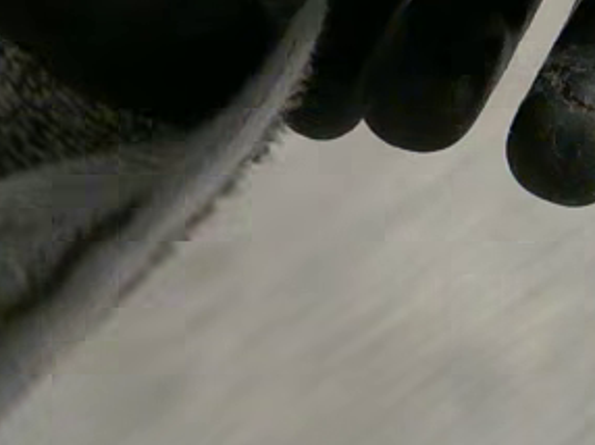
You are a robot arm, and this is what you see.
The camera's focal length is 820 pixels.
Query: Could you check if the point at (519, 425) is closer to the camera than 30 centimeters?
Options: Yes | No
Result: No
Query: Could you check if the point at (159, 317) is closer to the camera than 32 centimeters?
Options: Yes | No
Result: No
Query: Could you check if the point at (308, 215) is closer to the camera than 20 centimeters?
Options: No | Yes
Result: No
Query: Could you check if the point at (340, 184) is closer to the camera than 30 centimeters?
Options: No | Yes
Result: No
